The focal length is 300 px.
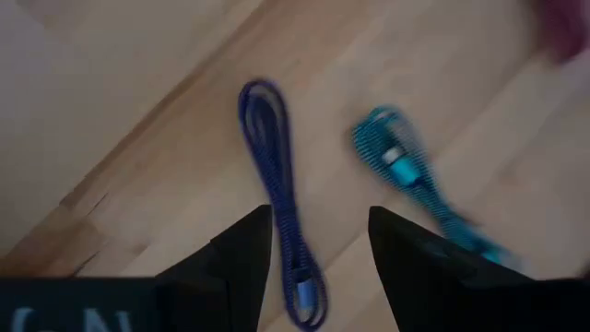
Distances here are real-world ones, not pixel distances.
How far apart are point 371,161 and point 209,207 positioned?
9.4 cm

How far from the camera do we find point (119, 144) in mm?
142

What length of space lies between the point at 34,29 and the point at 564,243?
0.384 m

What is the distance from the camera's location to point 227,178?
161 millimetres

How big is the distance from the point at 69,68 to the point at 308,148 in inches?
4.61

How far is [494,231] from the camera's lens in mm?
227

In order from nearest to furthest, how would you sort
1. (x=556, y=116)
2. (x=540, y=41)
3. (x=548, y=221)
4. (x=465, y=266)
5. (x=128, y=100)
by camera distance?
(x=465, y=266)
(x=128, y=100)
(x=540, y=41)
(x=556, y=116)
(x=548, y=221)

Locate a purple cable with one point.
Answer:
(279,212)

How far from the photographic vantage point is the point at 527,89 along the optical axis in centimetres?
19.9

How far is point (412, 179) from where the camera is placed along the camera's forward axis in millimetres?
178

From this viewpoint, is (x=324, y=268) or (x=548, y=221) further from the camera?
(x=548, y=221)

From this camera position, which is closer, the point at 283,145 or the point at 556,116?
the point at 283,145

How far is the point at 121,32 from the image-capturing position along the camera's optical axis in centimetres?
13.0

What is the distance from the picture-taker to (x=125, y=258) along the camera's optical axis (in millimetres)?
157

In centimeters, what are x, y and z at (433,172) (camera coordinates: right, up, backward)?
(9.0, -0.2, -19.7)

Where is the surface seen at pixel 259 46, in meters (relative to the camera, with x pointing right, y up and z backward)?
(-0.019, 0.061, -0.147)

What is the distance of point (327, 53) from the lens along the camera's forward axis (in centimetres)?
15.7

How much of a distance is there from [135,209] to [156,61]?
0.244ft
